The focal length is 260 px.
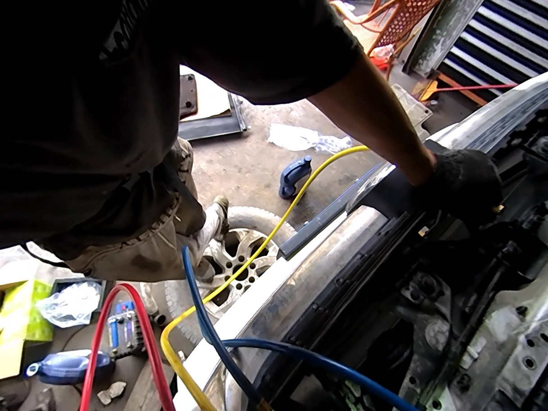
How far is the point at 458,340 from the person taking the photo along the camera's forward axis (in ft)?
1.056

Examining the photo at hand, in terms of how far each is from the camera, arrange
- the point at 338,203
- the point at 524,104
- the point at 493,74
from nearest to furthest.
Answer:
1. the point at 524,104
2. the point at 338,203
3. the point at 493,74

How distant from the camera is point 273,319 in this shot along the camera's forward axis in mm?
371

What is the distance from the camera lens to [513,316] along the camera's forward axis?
33.4cm

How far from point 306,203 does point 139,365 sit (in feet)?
3.811

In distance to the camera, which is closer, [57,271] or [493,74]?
[57,271]

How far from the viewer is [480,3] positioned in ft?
4.711

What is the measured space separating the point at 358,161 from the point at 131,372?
1.633m

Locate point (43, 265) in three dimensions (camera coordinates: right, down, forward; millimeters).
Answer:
(-1107, 286, 1253)

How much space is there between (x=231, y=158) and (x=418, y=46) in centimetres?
152.6

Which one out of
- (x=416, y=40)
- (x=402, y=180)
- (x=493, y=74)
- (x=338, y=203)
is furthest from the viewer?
(x=416, y=40)

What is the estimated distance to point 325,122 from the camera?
5.761ft

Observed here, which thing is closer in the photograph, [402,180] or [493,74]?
[402,180]

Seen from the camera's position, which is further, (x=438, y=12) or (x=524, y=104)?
(x=438, y=12)

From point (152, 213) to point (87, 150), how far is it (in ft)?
1.056

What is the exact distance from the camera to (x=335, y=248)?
413mm

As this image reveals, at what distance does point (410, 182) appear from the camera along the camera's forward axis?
1.212ft

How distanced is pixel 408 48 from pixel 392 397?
2.261 m

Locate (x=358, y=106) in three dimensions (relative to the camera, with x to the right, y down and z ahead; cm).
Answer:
(8.7, -10.2, 26.9)

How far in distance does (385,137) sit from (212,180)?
1379 mm

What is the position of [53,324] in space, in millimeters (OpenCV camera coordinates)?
(-928, 501, 1103)

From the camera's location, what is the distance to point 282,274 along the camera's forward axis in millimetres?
1195

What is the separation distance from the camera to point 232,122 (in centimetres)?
167.9
